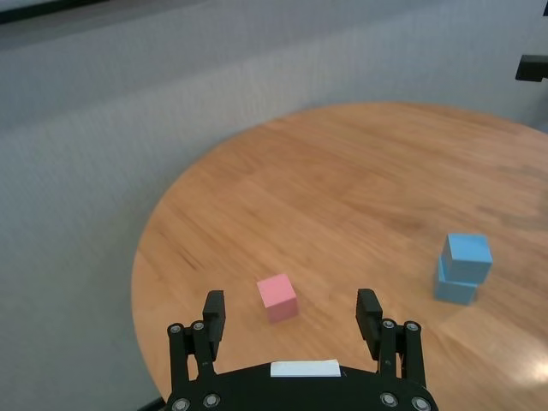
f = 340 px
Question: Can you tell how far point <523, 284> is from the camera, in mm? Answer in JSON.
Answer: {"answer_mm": 309}

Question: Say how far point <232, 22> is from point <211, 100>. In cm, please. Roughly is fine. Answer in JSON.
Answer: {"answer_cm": 12}

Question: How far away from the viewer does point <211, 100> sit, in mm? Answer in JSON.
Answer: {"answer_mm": 547}

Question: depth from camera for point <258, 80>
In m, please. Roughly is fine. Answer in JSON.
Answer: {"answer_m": 0.56}

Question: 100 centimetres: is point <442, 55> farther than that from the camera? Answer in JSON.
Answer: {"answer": false}

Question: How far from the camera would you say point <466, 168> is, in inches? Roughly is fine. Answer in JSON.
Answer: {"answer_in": 17}

